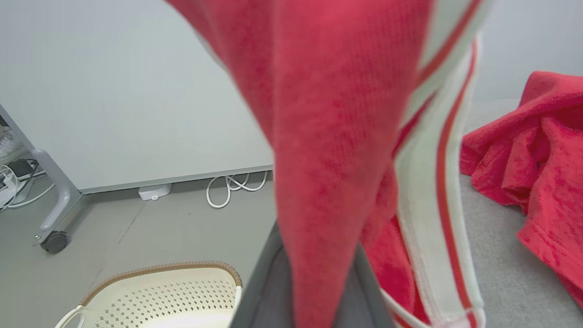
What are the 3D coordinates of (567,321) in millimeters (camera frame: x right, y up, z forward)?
(189, -108, 158)

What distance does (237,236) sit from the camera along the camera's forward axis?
74.1 centimetres

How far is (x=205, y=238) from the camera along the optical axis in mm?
757

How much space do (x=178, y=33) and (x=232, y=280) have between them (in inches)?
20.99

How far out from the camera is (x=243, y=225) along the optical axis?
2.528ft

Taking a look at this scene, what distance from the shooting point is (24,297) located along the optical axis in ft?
2.301

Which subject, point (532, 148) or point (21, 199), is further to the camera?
point (21, 199)

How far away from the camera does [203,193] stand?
90.7cm

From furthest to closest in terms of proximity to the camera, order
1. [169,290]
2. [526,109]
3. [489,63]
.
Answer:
[489,63] → [169,290] → [526,109]

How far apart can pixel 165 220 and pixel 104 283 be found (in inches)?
13.55

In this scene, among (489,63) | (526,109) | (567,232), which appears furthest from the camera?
(489,63)

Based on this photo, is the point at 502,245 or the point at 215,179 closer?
the point at 502,245

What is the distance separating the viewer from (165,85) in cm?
69.5

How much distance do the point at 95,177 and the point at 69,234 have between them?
192 millimetres

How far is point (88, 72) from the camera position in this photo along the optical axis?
677mm

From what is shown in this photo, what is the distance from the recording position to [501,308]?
0.589 feet

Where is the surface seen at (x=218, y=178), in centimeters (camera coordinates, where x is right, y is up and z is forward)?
(-25.0, -5.2, 95.6)

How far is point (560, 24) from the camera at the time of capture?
1.837 ft

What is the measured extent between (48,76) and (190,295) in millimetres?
623

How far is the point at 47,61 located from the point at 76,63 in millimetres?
68

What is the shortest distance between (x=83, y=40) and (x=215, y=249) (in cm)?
57.1

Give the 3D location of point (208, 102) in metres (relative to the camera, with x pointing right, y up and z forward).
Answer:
(-0.211, 0.157, 0.719)
